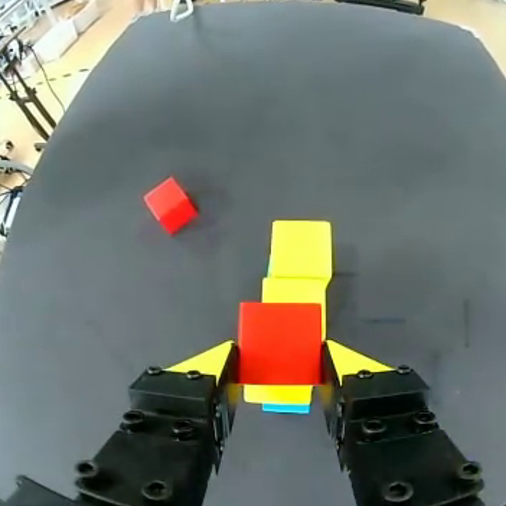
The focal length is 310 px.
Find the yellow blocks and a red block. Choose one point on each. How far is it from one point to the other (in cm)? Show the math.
Yellow blocks: pixel (300, 248), depth ≈ 16.8 cm
Red block: pixel (280, 340), depth ≈ 10.9 cm
Gap across the image ≈ 3.3 cm
Depth gap = 16.8 - 10.9 = 5.9 cm
Distance = √(gap across the image² + depth gap²) = √(3.3² + 5.9²) = 6.8 cm
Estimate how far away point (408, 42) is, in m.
0.371
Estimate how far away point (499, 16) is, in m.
2.025
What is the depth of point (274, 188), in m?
0.265
